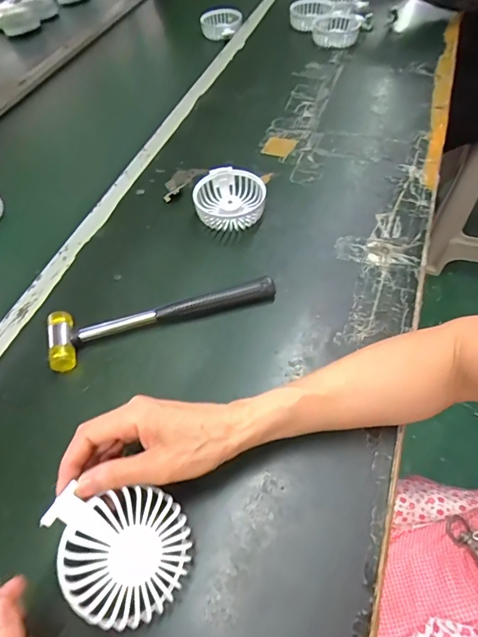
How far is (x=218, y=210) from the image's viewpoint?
52.1cm

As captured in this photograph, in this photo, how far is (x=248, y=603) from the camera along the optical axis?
303 millimetres

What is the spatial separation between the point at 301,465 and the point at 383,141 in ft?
1.64

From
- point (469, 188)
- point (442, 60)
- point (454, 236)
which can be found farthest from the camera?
point (469, 188)

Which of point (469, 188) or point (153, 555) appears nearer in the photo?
point (153, 555)

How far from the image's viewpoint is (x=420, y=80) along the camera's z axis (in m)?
0.71

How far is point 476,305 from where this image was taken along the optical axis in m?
1.25

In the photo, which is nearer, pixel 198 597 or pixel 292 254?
pixel 198 597

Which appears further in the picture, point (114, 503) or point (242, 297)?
point (242, 297)

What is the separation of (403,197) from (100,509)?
49.8 centimetres

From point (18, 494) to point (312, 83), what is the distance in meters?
0.74

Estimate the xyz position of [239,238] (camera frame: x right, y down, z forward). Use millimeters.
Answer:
(1, -101, 522)

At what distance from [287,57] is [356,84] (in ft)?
0.64

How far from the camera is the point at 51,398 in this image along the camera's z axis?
0.40 meters

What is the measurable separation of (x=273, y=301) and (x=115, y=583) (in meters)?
0.29

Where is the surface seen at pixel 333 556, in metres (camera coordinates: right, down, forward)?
(0.071, 0.180, 0.316)

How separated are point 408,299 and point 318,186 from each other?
0.21 metres

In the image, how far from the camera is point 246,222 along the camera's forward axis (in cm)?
52.3

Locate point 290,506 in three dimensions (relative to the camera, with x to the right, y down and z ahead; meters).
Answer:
(0.042, 0.152, 0.337)

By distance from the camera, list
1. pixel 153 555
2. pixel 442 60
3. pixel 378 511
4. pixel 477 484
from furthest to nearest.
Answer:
pixel 477 484 > pixel 442 60 > pixel 378 511 > pixel 153 555

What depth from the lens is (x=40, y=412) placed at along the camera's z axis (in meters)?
0.39

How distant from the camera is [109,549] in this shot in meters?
0.27

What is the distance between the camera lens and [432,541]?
39.1 cm
